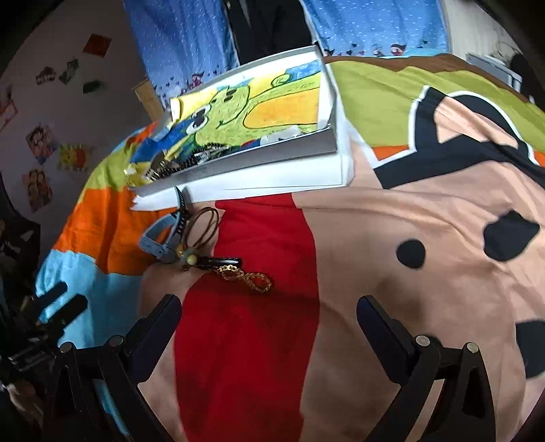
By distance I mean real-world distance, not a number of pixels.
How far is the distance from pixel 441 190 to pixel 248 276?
0.224m

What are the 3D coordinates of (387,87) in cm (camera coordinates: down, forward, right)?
(-22.1, 21.2, 17.5)

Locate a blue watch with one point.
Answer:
[162,238]

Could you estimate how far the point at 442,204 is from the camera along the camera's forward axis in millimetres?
146

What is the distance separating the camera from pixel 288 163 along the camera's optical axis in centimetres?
23.0

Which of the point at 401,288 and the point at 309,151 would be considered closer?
the point at 401,288

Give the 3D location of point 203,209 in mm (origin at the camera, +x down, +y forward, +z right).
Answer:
(-35, 262, -85)

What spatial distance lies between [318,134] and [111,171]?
1.825ft

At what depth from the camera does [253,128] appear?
261mm

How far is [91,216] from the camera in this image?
354mm

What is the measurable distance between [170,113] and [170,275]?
1.255 feet

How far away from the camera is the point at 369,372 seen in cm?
10.5

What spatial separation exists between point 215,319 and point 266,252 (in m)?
0.085

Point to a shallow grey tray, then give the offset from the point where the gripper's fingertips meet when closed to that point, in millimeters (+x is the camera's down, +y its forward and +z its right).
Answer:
(245, 160), offset (-122, 93, -27)

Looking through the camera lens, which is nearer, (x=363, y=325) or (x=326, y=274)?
(x=363, y=325)

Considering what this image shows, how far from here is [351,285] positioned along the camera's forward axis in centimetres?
15.5

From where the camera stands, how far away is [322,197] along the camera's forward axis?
0.210 meters

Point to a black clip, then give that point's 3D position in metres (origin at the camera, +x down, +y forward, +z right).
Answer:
(221, 262), at (0.028, 0.225, -0.052)

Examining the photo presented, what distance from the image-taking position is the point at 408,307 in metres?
0.119

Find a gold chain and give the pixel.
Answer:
(249, 279)

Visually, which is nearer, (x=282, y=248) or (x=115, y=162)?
(x=282, y=248)

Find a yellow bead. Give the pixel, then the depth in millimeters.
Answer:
(192, 260), 220 millimeters
